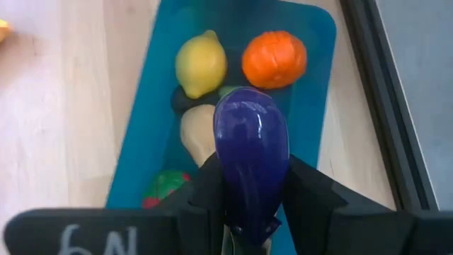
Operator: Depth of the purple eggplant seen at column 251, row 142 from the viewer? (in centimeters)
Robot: The purple eggplant seen at column 251, row 142 sits about 7.7 cm away.
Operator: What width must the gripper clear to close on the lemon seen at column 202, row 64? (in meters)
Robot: Around 0.045 m, I'd say.
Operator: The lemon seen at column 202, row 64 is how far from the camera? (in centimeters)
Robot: 18.2 cm or so.
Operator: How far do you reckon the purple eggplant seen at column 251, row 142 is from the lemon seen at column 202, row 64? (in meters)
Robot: 0.122 m
